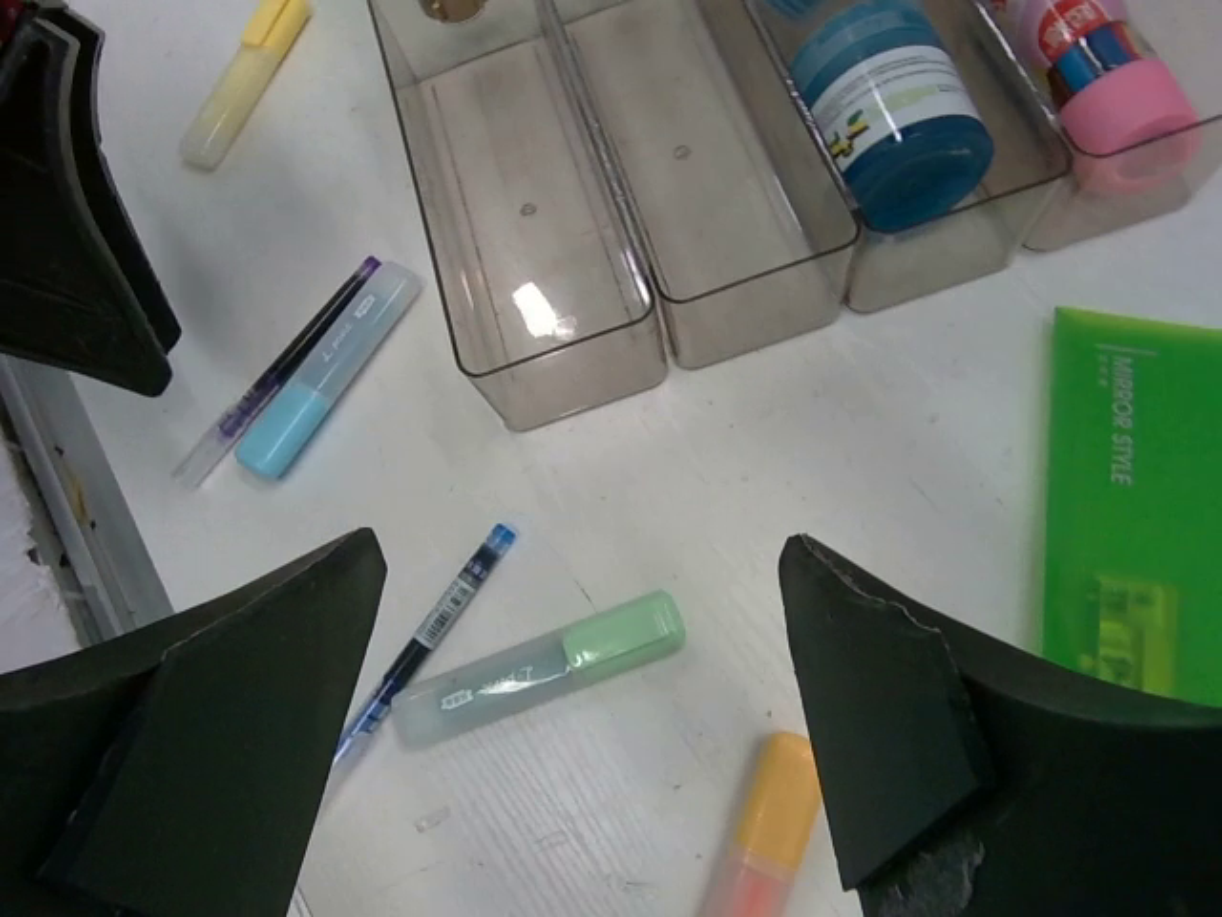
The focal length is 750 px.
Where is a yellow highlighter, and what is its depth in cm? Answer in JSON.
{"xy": [237, 85], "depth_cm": 41.7}
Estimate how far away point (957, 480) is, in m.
0.296
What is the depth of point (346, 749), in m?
0.297
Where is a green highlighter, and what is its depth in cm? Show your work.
Position in the image: (543, 671)
Opposite edges: (395, 723), (679, 616)
Span in the image = sqrt((679 - 395)^2 + (723 - 616)^2) = 303 px
True span: about 11.9 cm
Depth = focal length * true span / span in the image = 750 * 11.9 / 303 = 29.5 cm
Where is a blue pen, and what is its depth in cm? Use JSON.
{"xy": [430, 619], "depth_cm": 30.5}
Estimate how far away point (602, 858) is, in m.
0.273
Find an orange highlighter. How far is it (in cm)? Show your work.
Position in the image: (764, 841)
Opposite edges: (733, 820), (807, 847)
Span in the image = sqrt((807 - 733)^2 + (847 - 820)^2) = 79 px
True span: about 2.6 cm
Depth = focal length * true span / span in the image = 750 * 2.6 / 79 = 24.7 cm
